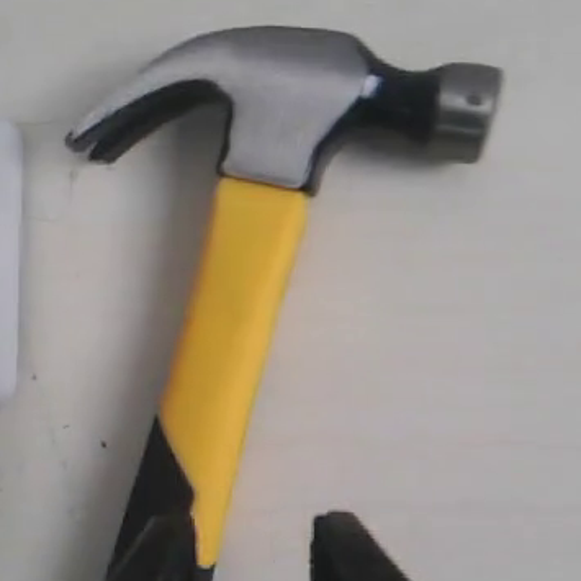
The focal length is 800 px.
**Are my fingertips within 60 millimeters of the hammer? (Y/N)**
N.

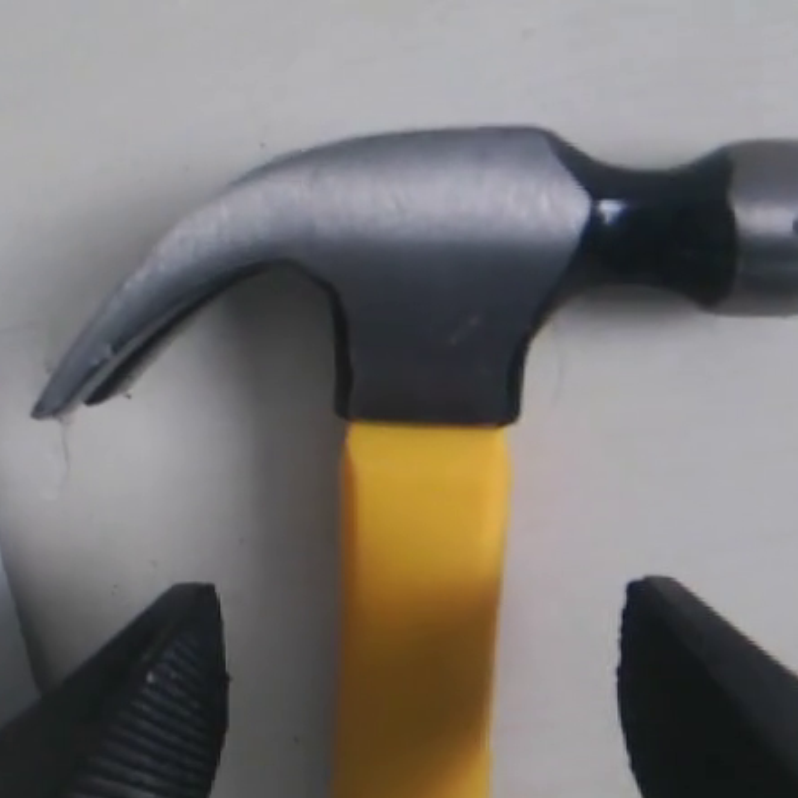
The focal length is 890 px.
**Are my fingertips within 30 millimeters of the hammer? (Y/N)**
N.

